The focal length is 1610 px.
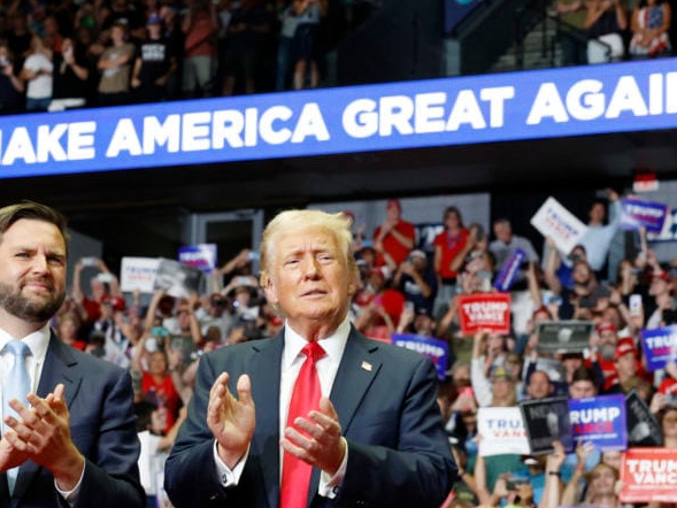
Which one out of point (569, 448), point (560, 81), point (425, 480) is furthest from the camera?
point (560, 81)

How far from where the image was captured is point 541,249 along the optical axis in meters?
14.6

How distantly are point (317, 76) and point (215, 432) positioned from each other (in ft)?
33.2

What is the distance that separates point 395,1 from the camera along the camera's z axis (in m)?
13.9

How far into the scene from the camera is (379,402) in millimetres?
3562

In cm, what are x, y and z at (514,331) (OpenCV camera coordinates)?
(135, 60, 1245)

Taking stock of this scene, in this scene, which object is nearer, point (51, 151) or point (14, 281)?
point (14, 281)

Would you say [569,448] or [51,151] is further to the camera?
[51,151]

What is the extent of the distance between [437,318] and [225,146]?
88.8 inches

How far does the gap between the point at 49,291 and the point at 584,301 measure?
8.61m

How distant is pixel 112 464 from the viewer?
356 cm

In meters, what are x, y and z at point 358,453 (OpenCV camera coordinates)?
(0.04, 0.41, 3.31)

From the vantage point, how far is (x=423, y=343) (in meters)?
11.2

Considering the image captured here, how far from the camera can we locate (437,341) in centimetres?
1117

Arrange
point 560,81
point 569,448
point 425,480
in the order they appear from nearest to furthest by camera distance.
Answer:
point 425,480, point 569,448, point 560,81

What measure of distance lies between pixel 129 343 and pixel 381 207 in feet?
11.2

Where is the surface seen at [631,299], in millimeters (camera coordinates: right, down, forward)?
(2131, 331, 11853)

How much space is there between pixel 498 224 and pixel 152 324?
299 cm

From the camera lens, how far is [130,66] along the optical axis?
14113mm

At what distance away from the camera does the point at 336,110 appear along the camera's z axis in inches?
511

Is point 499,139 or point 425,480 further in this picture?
point 499,139

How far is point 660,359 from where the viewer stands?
35.4 feet

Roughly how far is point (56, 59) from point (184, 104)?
1.73 m
